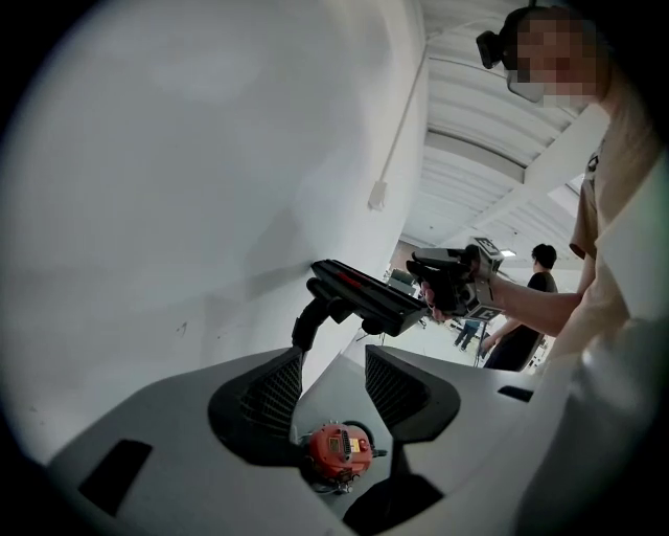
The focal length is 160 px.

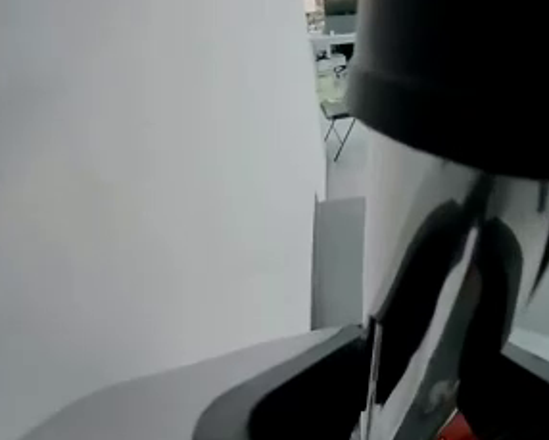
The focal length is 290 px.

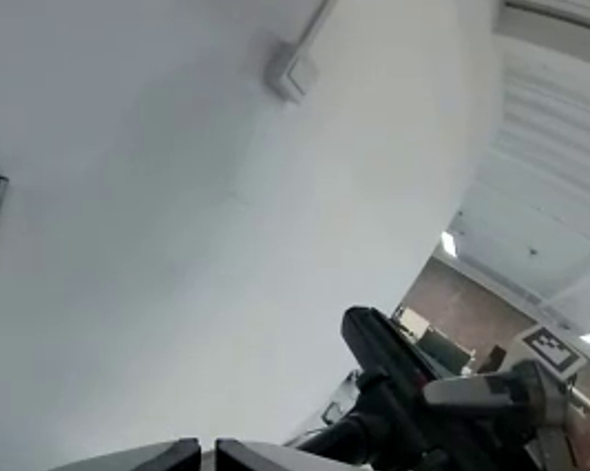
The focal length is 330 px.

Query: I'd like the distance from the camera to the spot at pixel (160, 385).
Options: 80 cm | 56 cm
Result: 80 cm
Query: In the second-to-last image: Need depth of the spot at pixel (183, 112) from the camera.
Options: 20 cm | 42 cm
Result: 42 cm
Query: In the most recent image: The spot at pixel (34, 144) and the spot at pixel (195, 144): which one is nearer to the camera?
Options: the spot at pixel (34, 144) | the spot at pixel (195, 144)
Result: the spot at pixel (34, 144)
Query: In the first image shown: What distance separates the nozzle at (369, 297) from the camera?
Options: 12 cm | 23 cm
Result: 23 cm
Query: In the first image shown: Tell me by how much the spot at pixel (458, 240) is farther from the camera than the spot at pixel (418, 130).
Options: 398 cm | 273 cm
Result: 273 cm
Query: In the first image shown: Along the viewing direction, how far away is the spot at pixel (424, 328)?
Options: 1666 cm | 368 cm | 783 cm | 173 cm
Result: 368 cm
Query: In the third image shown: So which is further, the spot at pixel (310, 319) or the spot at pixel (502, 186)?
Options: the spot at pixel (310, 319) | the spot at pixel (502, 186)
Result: the spot at pixel (502, 186)
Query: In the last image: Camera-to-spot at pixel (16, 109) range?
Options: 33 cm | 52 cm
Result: 33 cm
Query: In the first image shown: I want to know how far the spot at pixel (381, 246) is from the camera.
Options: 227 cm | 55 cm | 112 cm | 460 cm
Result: 112 cm
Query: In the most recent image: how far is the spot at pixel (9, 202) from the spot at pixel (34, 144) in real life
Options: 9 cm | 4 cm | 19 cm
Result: 9 cm
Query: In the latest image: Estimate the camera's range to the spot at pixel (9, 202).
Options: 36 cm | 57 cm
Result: 36 cm
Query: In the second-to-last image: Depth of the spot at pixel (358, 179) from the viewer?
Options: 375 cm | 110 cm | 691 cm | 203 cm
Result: 203 cm
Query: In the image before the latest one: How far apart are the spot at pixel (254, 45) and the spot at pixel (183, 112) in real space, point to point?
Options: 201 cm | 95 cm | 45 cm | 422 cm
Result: 45 cm
